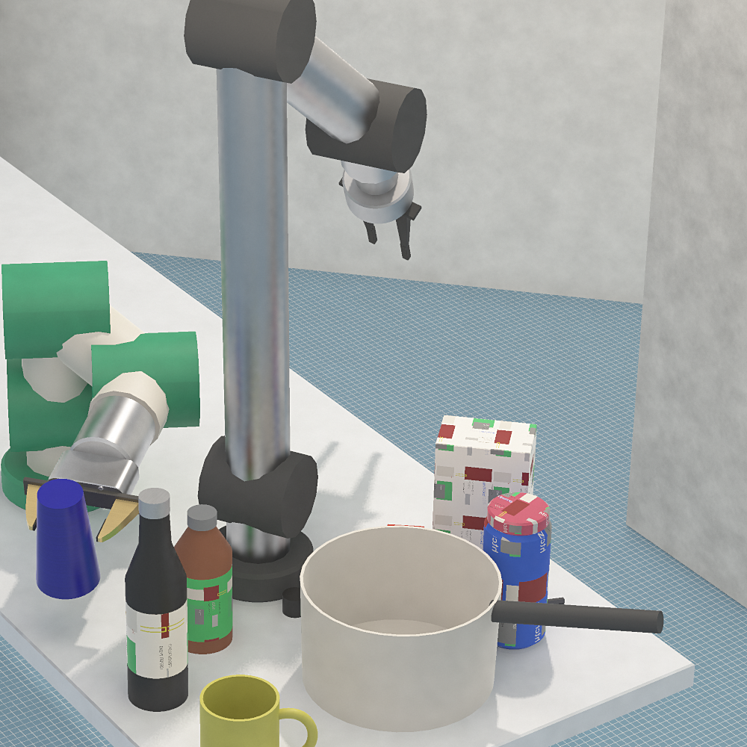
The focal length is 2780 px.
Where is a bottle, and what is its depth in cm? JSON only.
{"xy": [207, 581], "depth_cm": 279.0}
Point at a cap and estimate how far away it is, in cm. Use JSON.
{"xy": [291, 602], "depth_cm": 288.4}
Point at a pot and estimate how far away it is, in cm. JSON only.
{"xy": [416, 600], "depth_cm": 287.5}
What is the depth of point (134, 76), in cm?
509.1
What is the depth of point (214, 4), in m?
2.617
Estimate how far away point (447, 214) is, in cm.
510.7
